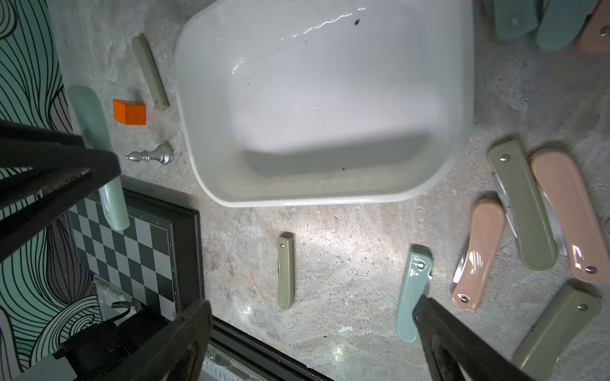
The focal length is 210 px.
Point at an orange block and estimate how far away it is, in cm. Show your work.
Pixel: (130, 111)
Edge pixels: (113, 111), (145, 112)
Apparent size = sqrt((145 - 113)**2 + (112 - 111)**2) = 32 px
Real size ~ 4.7 cm
Distance = focal length * real size / apparent size = 210 * 4.7 / 32 = 30.8 cm
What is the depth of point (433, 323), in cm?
8.6
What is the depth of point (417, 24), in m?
0.171
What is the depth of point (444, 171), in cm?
13.7
